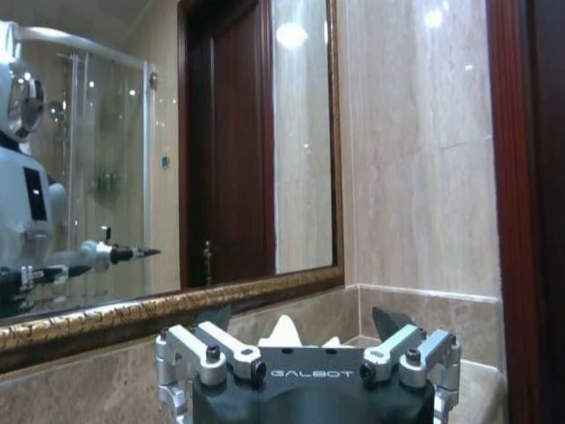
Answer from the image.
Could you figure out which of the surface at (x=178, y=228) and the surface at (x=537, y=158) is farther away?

The surface at (x=178, y=228)

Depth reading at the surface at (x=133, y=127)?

1986 mm

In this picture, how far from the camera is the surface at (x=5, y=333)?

341 mm

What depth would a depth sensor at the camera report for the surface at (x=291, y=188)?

1115 mm

